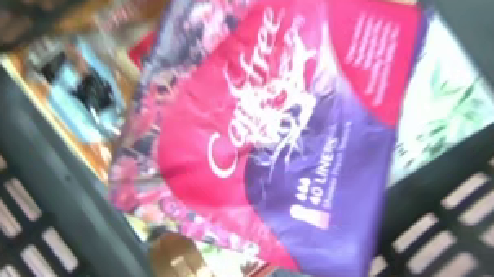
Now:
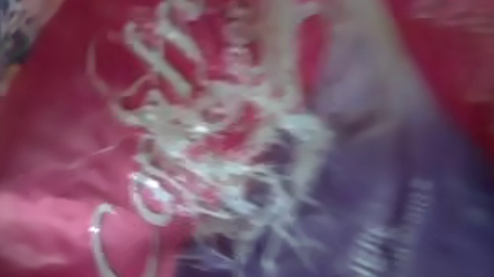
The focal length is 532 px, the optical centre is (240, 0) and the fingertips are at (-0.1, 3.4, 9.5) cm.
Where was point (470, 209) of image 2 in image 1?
[365, 134]
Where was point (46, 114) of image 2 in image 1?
[202, 89]
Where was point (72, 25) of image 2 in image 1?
[220, 52]
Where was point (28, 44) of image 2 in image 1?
[203, 58]
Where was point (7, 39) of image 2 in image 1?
[193, 56]
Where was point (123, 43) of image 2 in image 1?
[238, 61]
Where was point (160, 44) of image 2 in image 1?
[252, 63]
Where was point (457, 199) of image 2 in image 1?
[355, 129]
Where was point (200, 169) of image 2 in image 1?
[262, 116]
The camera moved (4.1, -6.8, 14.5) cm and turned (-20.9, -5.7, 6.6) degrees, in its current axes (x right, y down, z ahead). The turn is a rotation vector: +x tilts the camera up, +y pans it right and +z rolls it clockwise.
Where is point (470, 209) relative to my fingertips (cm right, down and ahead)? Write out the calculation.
Match in image 1: (365, 134)
Lens distortion: small
Corrected for the turn = (365, 134) rotated by (20.9, 5.7, -6.6) degrees = (423, -80)
Parallax in y = -80 − 209 = -289 px
Pixels from centre = -80 − 0 = -80 px
Depth = (focal length × move down − pixels from centre × move ahead) ÷ parallax = (532 × (-6.8) − (-80) × 14.5) ÷ (-289) = (-3617.6 − (-1160)) ÷ (-289) = -2457.6 ÷ (-289) = 8.5 cm
Right of the camera = (x − centre x) × depth ÷ focal length = (470 − 240) × 8.5 ÷ 532 = 3.7 cm
Down from the camera = (y − centre y) × depth ÷ focal length = (209 − 0) × 8.5 ÷ 532 = 3.3 cm
From the fingertips = (right, down, depth) − fingertips = (3.7, 3.3, 8.5) − (-0.1, 3.4, 9.5) = (3.8, -0.1, -1.0) cm
Between the fingers? maybe
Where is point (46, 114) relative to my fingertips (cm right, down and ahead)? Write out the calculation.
Match in image 1: (202, 89)
Lens distortion: small
Corrected for the turn = (202, 89) rotated by (20.9, 5.7, -6.6) degrees = (255, -106)
Parallax in y = -106 − 114 = -220 px
Pixels from centre = -106 − 0 = -106 px
Depth = (focal length × move down − pixels from centre × move ahead) ÷ parallax = (532 × (-6.8) − (-106) × 14.5) ÷ (-220) = (-3617.6 − (-1537)) ÷ (-220) = -2080.6 ÷ (-220) = 9.5 cm
Right of the camera = (x − centre x) × depth ÷ focal length = (46 − 240) × 9.5 ÷ 532 = -3.5 cm
Down from the camera = (y − centre y) × depth ÷ focal length = (114 − 0) × 9.5 ÷ 532 = 2.0 cm
From the fingertips = (right, down, depth) − fingertips = (-3.5, 2.0, 9.5) − (-0.1, 3.4, 9.5) = (-3.4, -1.4, 0.0) cm
Between the fingers? maybe
